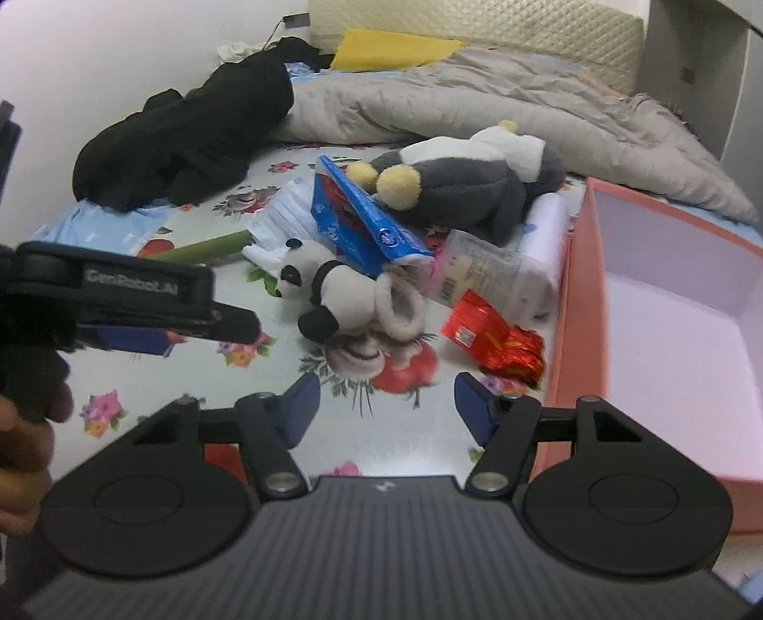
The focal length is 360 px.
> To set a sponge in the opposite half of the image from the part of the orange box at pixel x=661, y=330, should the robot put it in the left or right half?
Left.
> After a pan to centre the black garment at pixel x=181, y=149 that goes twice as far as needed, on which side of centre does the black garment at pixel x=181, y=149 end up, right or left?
Right.
